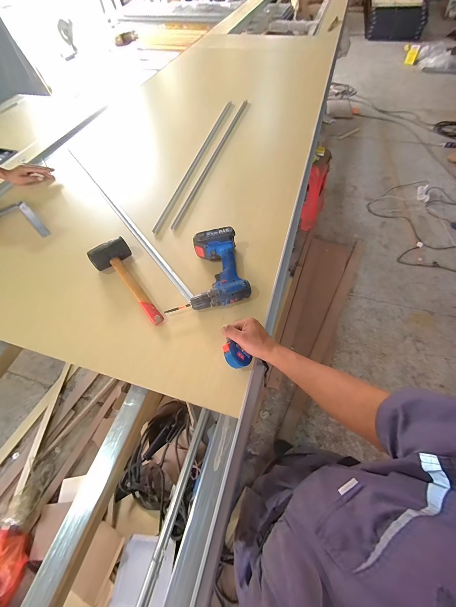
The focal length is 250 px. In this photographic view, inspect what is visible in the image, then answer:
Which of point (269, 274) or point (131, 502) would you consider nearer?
point (269, 274)

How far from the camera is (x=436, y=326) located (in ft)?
5.540

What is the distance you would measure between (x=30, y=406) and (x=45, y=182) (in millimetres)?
1335

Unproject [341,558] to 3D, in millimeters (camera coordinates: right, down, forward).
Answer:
(110, 247, 241)

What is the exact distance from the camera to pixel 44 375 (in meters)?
1.567

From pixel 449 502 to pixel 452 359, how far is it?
1794 millimetres

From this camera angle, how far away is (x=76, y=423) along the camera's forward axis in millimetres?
1464

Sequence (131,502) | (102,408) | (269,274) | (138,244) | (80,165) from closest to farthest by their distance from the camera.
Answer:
1. (269,274)
2. (138,244)
3. (80,165)
4. (131,502)
5. (102,408)

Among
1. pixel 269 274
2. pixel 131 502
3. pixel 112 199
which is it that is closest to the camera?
pixel 269 274

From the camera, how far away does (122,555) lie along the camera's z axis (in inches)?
41.82

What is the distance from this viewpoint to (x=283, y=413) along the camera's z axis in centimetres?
143.1

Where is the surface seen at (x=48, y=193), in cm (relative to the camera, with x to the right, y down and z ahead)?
(-73.3, -44.9, 101.5)

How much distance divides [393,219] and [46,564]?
2.855 metres

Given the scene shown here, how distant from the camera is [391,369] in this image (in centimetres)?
153.3

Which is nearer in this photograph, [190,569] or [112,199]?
[190,569]

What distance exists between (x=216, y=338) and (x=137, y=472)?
1084 mm

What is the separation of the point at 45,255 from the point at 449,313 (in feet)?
7.603

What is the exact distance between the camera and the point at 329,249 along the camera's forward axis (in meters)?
2.056

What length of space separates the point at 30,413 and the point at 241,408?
1626 millimetres

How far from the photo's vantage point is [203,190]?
0.926 metres

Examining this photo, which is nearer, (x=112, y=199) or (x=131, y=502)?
(x=112, y=199)

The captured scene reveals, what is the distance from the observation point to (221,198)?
35.15 inches

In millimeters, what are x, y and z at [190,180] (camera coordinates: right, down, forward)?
(-143, -475, 958)
